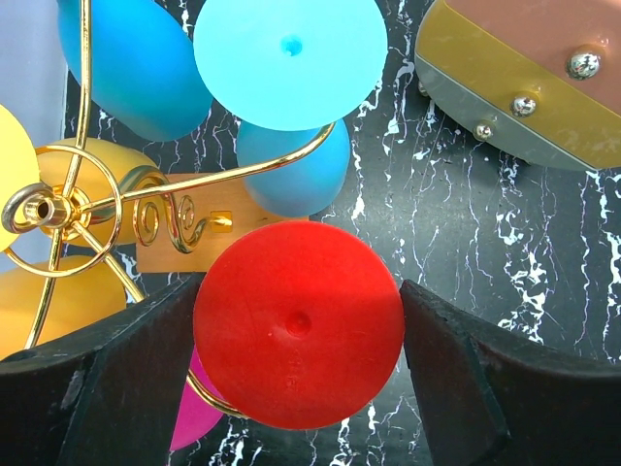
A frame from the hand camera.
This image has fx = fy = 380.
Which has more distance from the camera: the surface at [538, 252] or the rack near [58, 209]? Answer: My answer is the surface at [538, 252].
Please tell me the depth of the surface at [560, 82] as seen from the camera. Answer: Close to 29.6cm.
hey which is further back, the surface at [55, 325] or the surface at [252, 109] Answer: The surface at [55, 325] is deeper.
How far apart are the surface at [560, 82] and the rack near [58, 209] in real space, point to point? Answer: Around 35.1cm, point to point.
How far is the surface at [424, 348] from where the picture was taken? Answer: 11.2cm, roughly.
